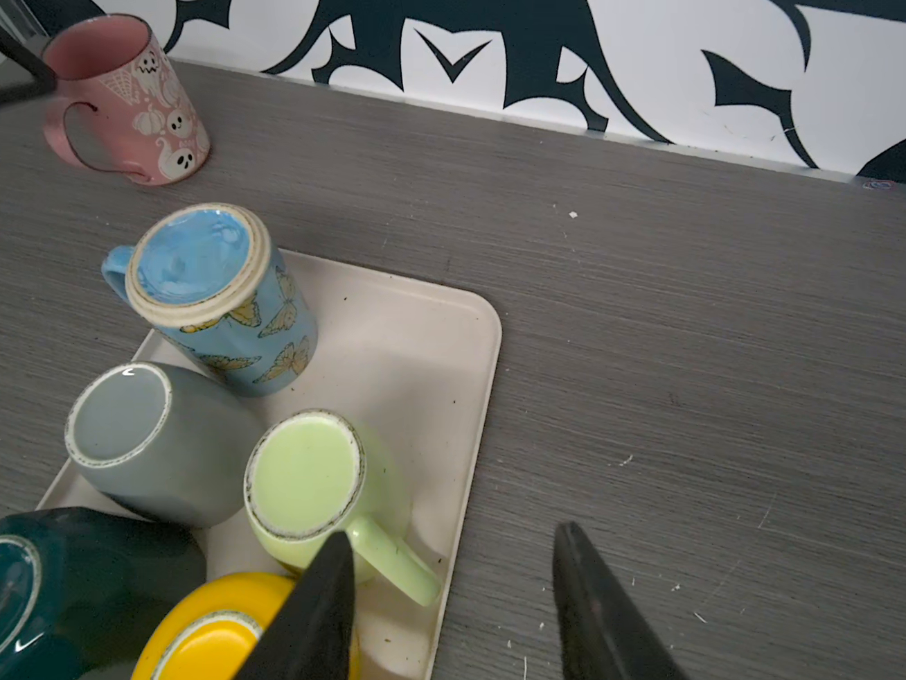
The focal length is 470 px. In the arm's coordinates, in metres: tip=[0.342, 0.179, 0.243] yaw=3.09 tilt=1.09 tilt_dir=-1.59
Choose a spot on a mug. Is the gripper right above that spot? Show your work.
Mug: pixel (125, 96)
Spot straight below the gripper: (485, 607)
Error right in the image: about -0.290 m
Error up in the image: about 0.319 m
Image right, in the arm's axes = (cos(yaw), sin(yaw)) = (cos(3.09), sin(3.09)) = (-0.999, 0.052)
Image up, in the arm's axes = (-sin(yaw), cos(yaw)) = (-0.052, -0.999)
Move = error right * image right + error up * image up = -0.290 * (-0.999, 0.052) + 0.319 * (-0.052, -0.999) = (0.273, -0.334) m
Target = tip + move = (0.342, 0.179) + (0.273, -0.334) = (0.615, -0.155) m
Length of the move = sqrt(0.273^2 + (-0.334)^2) = 0.431 m
Lined up (within 0.02 m)? 0.431 >= 0.02, so no
